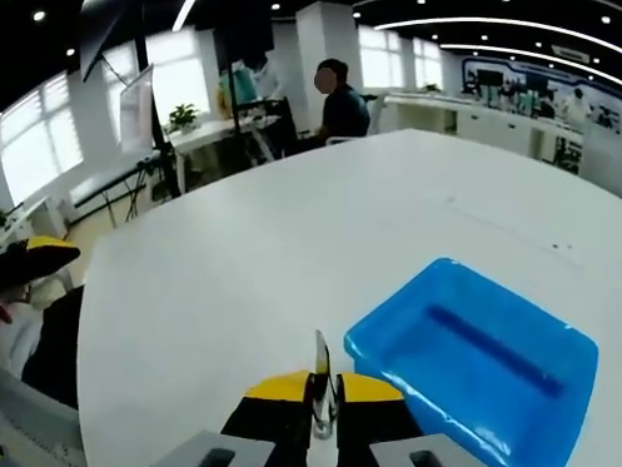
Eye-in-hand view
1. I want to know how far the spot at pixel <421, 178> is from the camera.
Around 50.6 centimetres.
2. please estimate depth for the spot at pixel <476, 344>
Around 17.6 centimetres.
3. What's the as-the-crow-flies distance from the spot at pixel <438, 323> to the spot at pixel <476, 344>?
Around 4.1 centimetres.
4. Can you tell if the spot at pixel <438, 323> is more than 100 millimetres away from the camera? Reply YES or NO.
YES.
